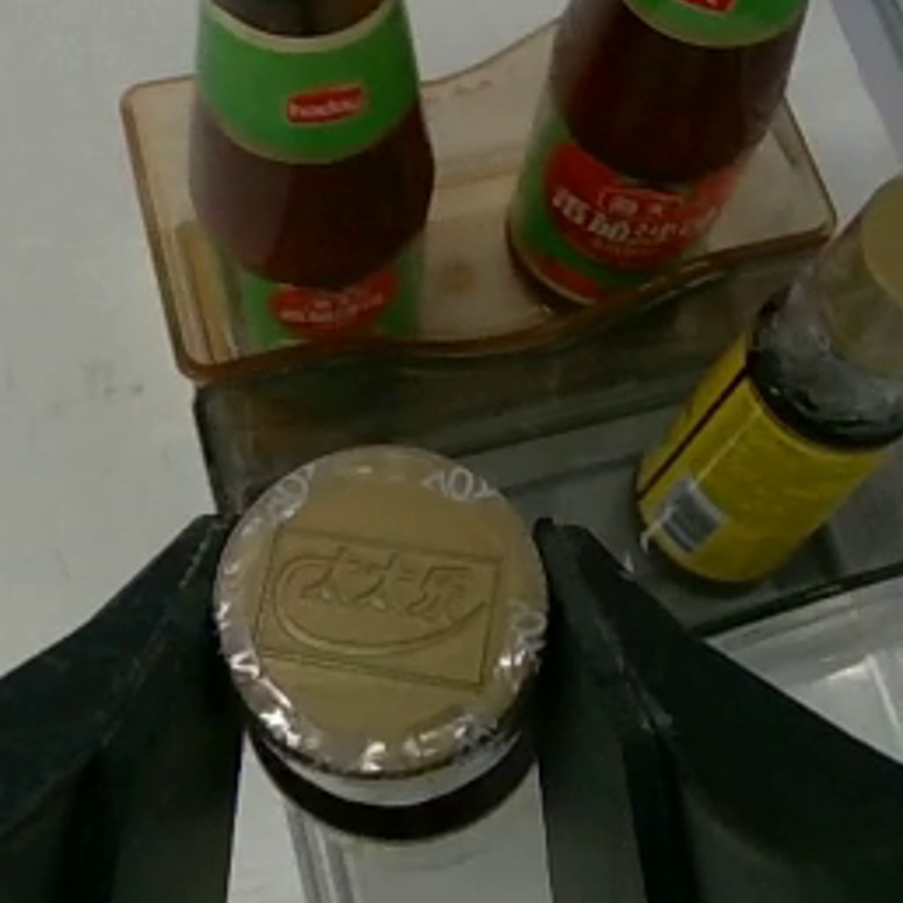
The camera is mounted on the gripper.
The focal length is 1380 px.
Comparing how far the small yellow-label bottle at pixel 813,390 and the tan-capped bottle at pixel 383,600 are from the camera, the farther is the small yellow-label bottle.
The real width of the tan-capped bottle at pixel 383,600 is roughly 2.6 cm.
